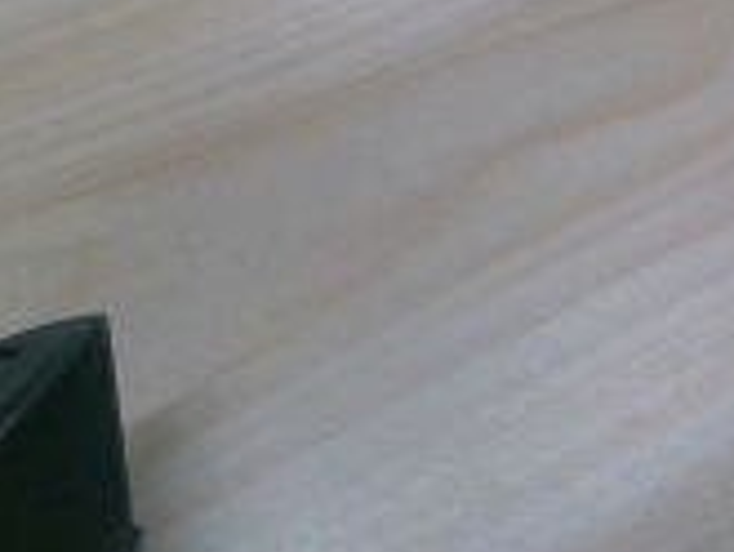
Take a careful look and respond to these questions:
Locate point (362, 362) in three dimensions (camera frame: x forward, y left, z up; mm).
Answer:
(114, 0, -10)

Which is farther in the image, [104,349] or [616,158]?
[616,158]

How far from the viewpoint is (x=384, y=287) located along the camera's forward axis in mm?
118

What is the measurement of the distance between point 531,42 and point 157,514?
8.0cm

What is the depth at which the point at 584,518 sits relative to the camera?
0.104 m

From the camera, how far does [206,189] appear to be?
0.413 feet

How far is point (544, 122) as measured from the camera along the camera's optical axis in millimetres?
128

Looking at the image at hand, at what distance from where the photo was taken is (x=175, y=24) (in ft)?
0.456

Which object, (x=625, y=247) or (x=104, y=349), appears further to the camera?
(x=625, y=247)

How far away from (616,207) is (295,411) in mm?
48

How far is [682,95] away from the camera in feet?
0.422

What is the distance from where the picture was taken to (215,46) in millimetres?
137

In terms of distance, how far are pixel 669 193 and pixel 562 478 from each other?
0.041m

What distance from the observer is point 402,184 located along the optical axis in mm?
125

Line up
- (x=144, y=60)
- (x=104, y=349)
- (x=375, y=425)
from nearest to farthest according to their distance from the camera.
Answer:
(x=104, y=349) → (x=375, y=425) → (x=144, y=60)

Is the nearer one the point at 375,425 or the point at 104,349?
the point at 104,349

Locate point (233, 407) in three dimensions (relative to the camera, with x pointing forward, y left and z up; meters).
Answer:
(0.113, 0.015, -0.015)

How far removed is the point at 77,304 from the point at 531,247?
0.056m

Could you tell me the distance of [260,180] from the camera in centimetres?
12.6

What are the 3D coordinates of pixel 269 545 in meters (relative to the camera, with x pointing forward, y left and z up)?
(0.105, 0.010, -0.029)

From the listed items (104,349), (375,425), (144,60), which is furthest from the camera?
(144,60)

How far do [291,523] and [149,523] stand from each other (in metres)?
0.016

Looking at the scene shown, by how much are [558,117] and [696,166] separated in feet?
0.063
